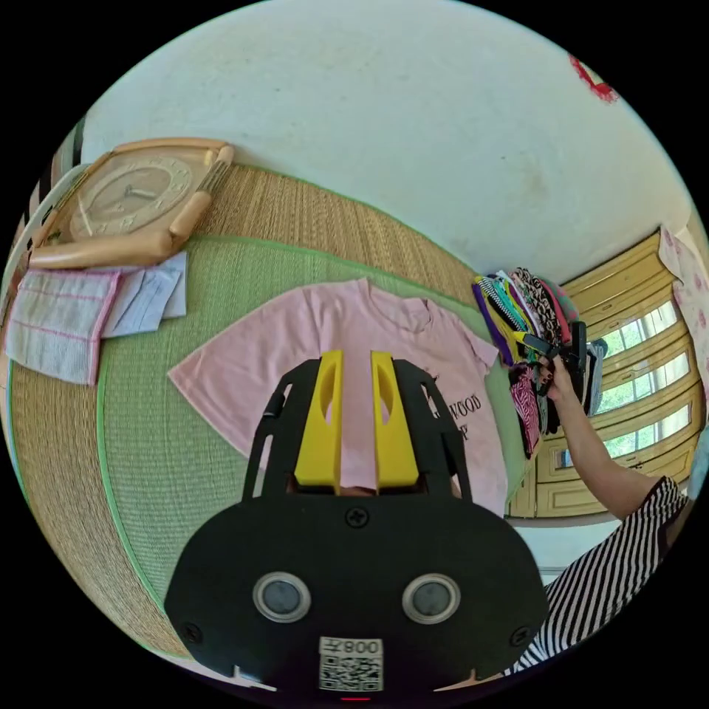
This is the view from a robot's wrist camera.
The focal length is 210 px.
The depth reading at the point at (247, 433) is 27.2 centimeters.
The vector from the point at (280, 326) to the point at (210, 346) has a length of 12.4 centimeters.
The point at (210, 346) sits 27.5 centimeters from the camera.
